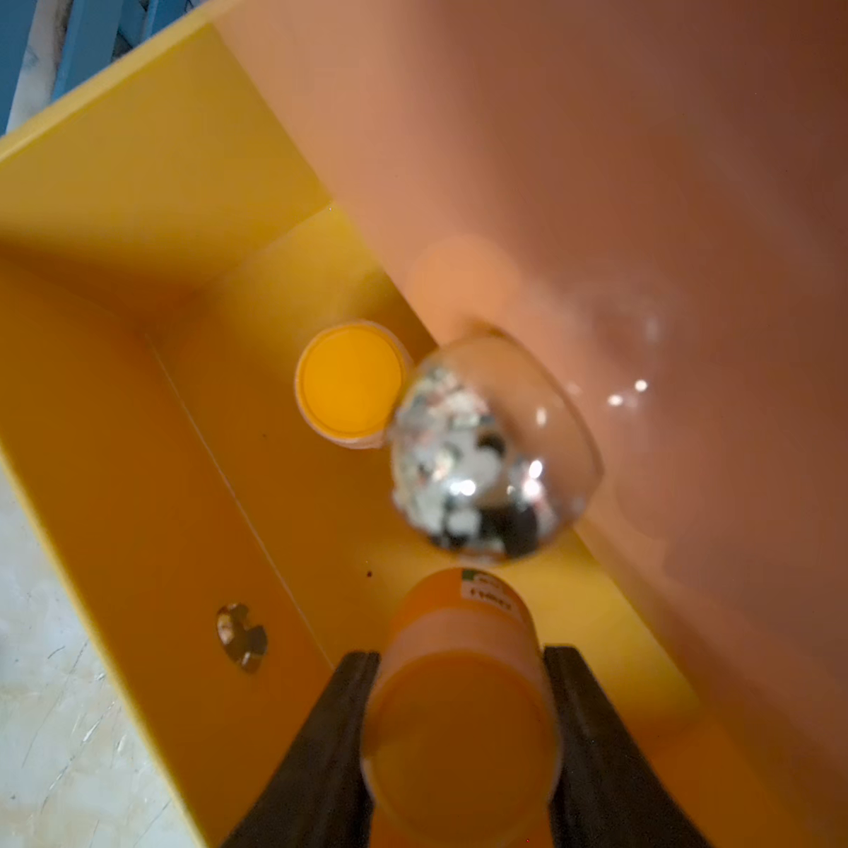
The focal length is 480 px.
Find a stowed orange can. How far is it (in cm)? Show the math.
Location: (461, 761)
Opposite edges: (367, 707), (553, 707)
Size in pixels = 553 - 367 = 186 px
Actual size: about 2.8 cm
Distance from the camera = focal length * actual size / size in pixels = 480 * 2.8 / 186 = 7.2 cm
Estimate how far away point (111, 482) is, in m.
0.11
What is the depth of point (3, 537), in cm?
26.7
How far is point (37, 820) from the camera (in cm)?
24.9
